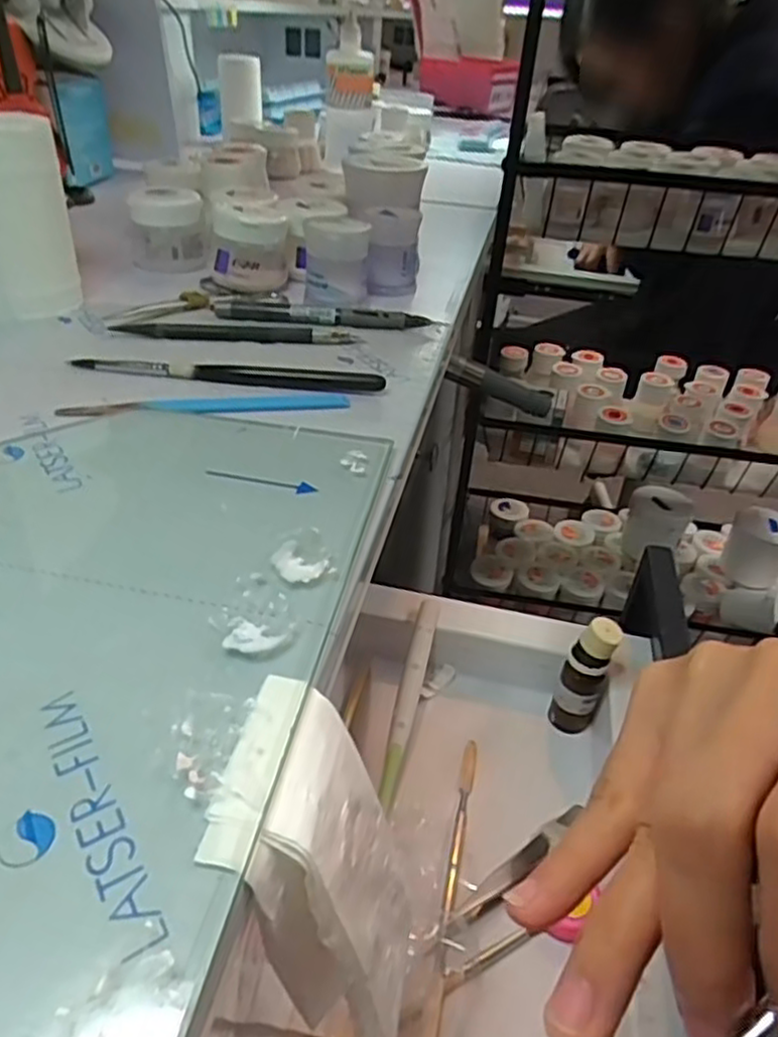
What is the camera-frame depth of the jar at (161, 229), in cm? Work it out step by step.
Edge pixels: (165, 186), (165, 272)
Physical size across the view ≈ 6.2 cm
Size in pixels = 272 − 186 = 86 px
Focal length ≈ 720 px
Distance from the camera = focal length × physical size / size in pixels = 720 × 6.2 / 86 = 51.9 cm
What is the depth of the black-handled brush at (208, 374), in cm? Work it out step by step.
Edge pixels: (71, 366), (386, 382)
Physical size across the view ≈ 16.5 cm
Size in pixels = √((386 − 71)² + (382 − 366)²) = 315 px
Distance from the camera = focal length × physical size / size in pixels = 720 × 16.5 / 315 = 37.7 cm
